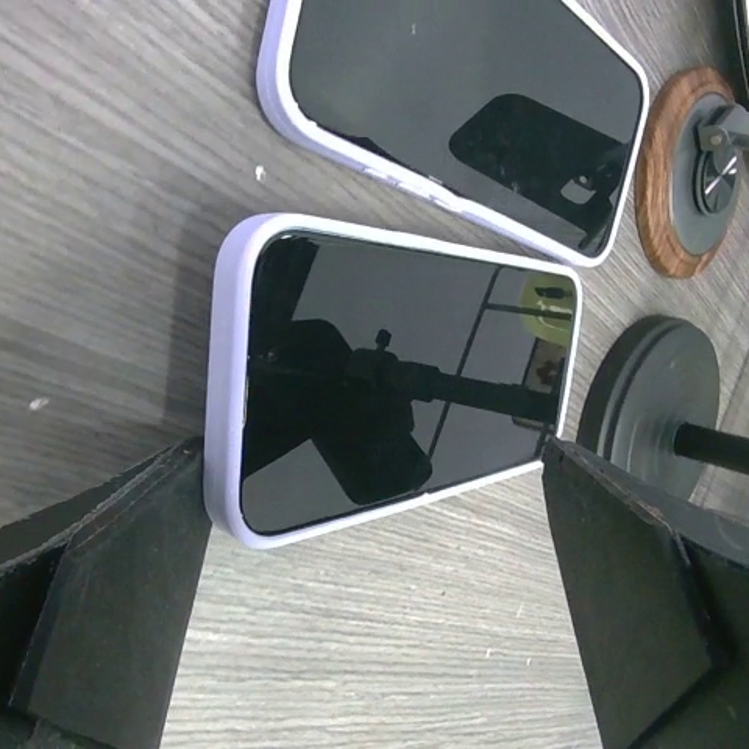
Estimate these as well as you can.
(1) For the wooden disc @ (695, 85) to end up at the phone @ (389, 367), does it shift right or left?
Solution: Left
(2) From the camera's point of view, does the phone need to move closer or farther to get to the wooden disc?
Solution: Farther
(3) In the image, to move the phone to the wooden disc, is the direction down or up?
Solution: Up
